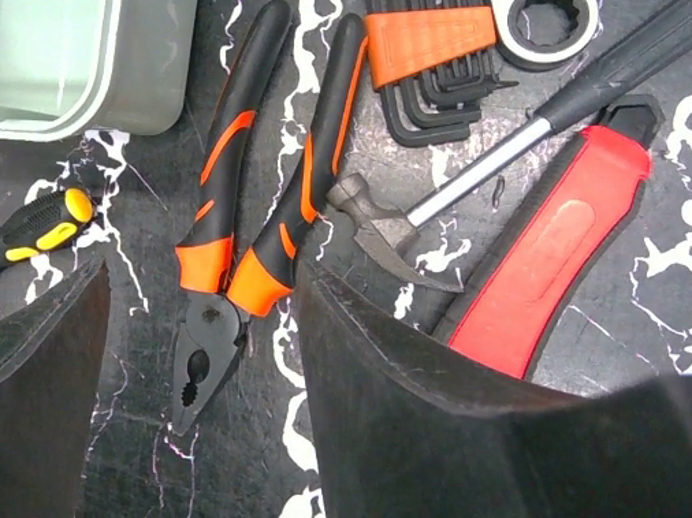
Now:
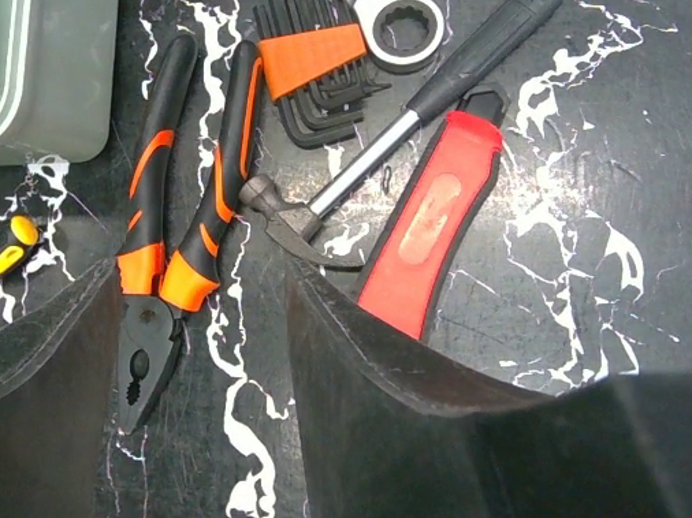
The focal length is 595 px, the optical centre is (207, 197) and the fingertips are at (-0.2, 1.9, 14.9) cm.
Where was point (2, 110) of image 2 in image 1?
[83, 103]
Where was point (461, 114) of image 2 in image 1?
[604, 130]
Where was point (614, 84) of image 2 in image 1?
out of view
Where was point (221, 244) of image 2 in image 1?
[299, 245]
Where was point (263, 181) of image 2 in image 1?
[357, 182]
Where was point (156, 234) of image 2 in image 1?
[227, 227]
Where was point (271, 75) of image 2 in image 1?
[377, 58]
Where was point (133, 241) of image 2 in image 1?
[200, 233]
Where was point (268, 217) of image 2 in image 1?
[358, 223]
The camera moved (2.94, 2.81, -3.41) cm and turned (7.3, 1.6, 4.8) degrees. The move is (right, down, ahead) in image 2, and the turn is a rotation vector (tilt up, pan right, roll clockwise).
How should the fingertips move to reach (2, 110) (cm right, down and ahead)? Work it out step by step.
In image 1: (83, 103)
Lens distortion: small
Corrected for the turn = (83, 103) rotated by (-7.3, -1.6, -4.8) degrees = (63, 190)
Disparity in y = 190 - 110 = 80 px
Pixels from centre = 190 - 197 = -7 px
Depth = (focal length * move down - pixels from centre * move ahead) / disparity = (595 * 2.81 - (-7) * (-3.41)) / 80 = (1671.95 - 23.87) / 80 = 1648.08 / 80 = 20.6 cm
Right of the camera = (x - centre x) * depth / focal length = (2 - 207) * 20.6 / 595 = -7.1 cm
Down from the camera = (y - centre y) * depth / focal length = (110 - 197) * 20.6 / 595 = -3.0 cm
Offset = (right, down, depth) - fingertips = (-7.1, -3.0, 20.6) - (-0.2, 1.9, 14.9) = (-6.9, -4.9, 5.7) cm
Between the fingers? no
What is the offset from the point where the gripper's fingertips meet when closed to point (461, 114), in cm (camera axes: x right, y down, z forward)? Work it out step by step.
In image 1: (604, 130)
Lens distortion: small
Corrected for the turn = (604, 130) rotated by (-7.3, -1.6, -4.8) degrees = (573, 175)
Disparity in x = 573 - 461 = 112 px
Pixels from centre = 573 - 207 = 366 px
Depth = (focal length * move right - pixels from centre * move ahead) / disparity = (595 * 2.94 - 366 * (-3.41)) / 112 = (1749.3 - (-1248.06)) / 112 = 2997.36 / 112 = 26.8 cm
Right of the camera = (x - centre x) * depth / focal length = (461 - 207) * 26.8 / 595 = 11.4 cm
Down from the camera = (y - centre y) * depth / focal length = (114 - 197) * 26.8 / 595 = -3.7 cm
Offset = (right, down, depth) - fingertips = (11.4, -3.7, 26.8) - (-0.2, 1.9, 14.9) = (11.6, -5.6, 11.9) cm
Between the fingers? no
